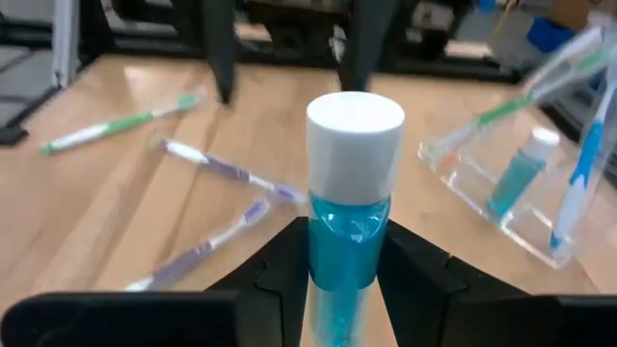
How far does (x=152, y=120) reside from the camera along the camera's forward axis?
398 millimetres

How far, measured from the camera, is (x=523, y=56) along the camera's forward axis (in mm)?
2680

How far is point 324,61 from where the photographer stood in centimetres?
53.1

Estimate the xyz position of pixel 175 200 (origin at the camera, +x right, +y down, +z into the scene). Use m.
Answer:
(-0.132, 0.025, 0.307)

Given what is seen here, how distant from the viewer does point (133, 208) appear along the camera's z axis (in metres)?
0.296

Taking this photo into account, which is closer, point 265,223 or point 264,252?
point 264,252

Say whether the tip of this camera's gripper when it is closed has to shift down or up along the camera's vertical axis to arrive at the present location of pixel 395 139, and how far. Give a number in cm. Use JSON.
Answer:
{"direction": "up", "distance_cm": 2.6}

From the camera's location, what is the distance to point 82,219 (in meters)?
0.282

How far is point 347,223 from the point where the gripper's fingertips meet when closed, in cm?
3.4

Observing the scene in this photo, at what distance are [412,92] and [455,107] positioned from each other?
0.231ft

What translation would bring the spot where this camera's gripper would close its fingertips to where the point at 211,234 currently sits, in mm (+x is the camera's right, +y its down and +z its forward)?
(-99, 36, 173)

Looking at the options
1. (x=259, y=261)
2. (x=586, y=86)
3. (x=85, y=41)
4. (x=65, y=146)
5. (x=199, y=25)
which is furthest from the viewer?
(x=85, y=41)

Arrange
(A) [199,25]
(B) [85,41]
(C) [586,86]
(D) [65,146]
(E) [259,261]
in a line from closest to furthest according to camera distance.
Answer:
(E) [259,261], (A) [199,25], (C) [586,86], (D) [65,146], (B) [85,41]

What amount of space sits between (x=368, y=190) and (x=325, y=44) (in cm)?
51.1

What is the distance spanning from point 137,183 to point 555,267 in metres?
0.413

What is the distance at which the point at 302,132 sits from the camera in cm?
40.5

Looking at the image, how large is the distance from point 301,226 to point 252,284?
0.037 m

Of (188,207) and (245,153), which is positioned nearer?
(188,207)

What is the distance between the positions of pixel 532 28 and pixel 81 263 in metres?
3.809

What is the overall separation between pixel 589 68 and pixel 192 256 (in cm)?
36.3

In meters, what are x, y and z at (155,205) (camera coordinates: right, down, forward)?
(-0.149, 0.030, 0.301)

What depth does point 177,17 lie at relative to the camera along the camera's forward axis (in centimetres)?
14.9

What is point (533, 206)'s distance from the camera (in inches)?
13.10

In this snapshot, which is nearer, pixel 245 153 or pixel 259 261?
pixel 259 261

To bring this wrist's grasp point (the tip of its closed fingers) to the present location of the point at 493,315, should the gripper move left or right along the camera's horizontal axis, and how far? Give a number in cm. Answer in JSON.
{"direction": "right", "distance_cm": 1.7}

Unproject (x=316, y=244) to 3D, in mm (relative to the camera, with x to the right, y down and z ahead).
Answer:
(2, 19, 83)

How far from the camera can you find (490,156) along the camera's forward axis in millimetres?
393
